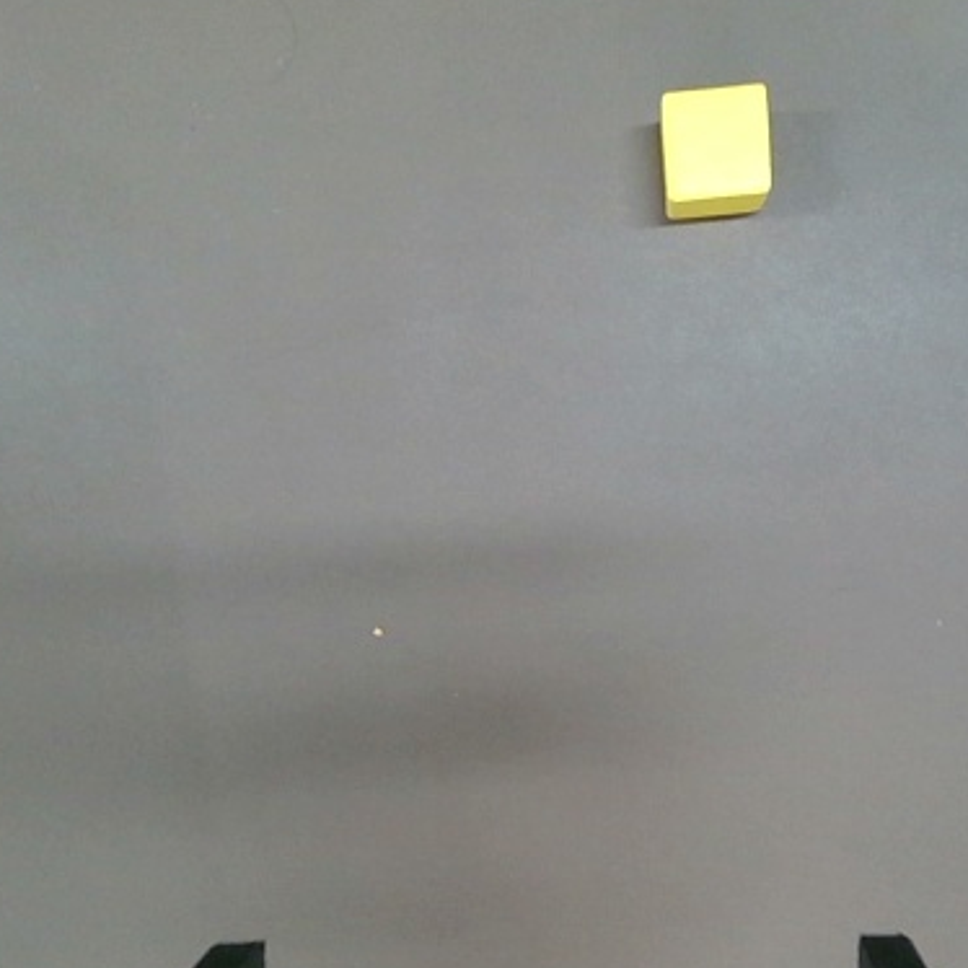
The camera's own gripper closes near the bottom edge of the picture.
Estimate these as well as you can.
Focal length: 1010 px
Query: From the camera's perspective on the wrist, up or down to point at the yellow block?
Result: up
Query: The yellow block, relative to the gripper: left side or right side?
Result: right
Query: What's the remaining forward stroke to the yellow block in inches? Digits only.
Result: 13.1
